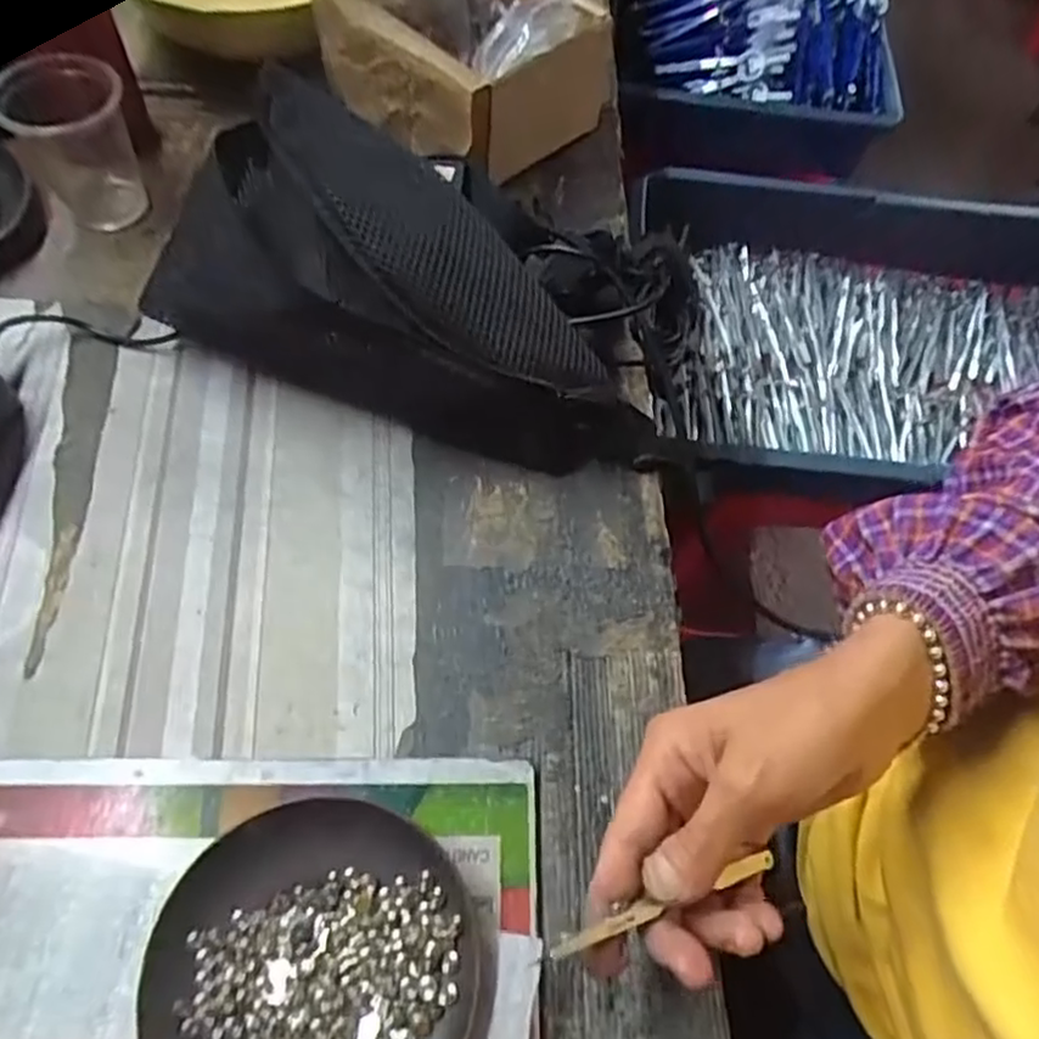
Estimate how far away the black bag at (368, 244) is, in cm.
40.2
